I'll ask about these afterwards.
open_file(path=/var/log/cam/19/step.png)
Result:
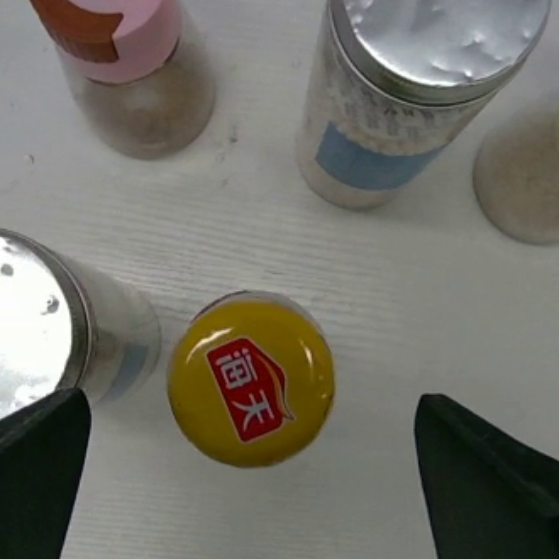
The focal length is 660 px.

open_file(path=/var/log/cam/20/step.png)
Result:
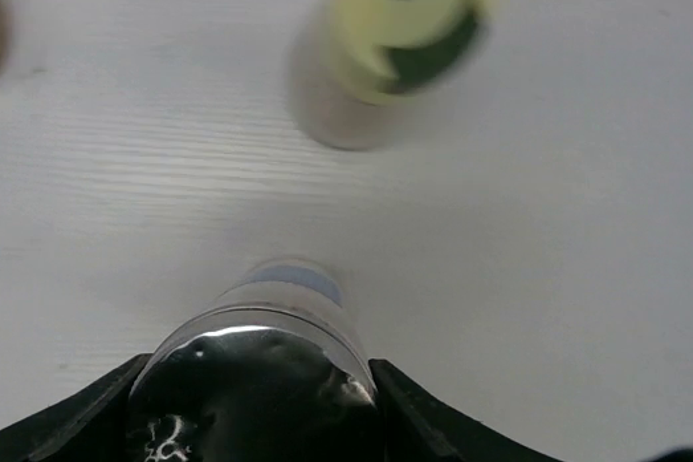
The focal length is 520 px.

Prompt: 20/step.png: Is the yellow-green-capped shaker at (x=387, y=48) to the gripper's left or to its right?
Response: right

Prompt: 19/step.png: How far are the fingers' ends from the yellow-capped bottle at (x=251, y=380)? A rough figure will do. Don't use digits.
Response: twenty-eight millimetres

